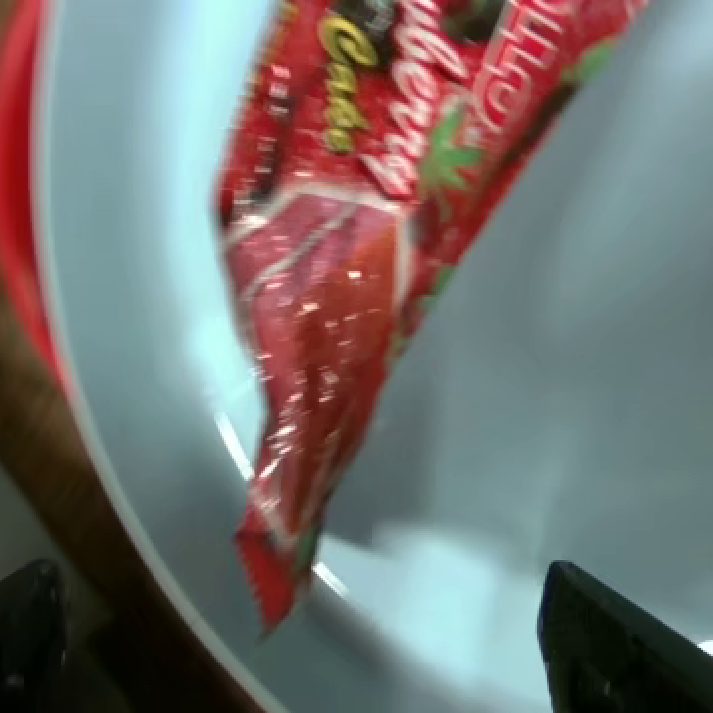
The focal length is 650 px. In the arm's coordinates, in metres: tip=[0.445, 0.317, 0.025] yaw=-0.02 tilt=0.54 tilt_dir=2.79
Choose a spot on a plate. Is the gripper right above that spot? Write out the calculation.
Plate: at (658, 422)
Going straight down, the gripper lands at: (393, 494)
Error right in the image ≈ 0.043 m
Error up in the image ≈ 0.023 m
Image right, in the arm's axes = (cos(yaw), sin(yaw)) = (cos(-0.02), sin(-0.02)) = (1.000, -0.020)
Image up, in the arm's axes = (-sin(yaw), cos(yaw)) = (0.020, 1.000)
Move = error right · image right + error up · image up = 0.043 · (1.000, -0.020) + 0.023 · (0.020, 1.000) = (0.043, 0.022) m
Target = tip + move = (0.445, 0.317) + (0.043, 0.022) = (0.488, 0.339) m
Distance to move = √(0.043² + 0.022²) = 0.048 m
Lined up (within 0.02 m)? 0.048 ≥ 0.02, so no
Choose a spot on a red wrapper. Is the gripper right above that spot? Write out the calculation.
Red wrapper: at (412, 90)
Going straight down, the gripper lands at: (393, 494)
Error right in the image ≈ 0.006 m
Error up in the image ≈ 0.071 m
Image right, in the arm's axes = (cos(yaw), sin(yaw)) = (cos(-0.02), sin(-0.02)) = (1.000, -0.020)
Image up, in the arm's axes = (-sin(yaw), cos(yaw)) = (0.020, 1.000)
Move = error right · image right + error up · image up = 0.006 · (1.000, -0.020) + 0.071 · (0.020, 1.000) = (0.007, 0.071) m
Target = tip + move = (0.445, 0.317) + (0.007, 0.071) = (0.452, 0.388) m
Distance to move = √(0.007² + 0.071²) = 0.071 m
Lined up (within 0.02 m)? 0.071 ≥ 0.02, so no
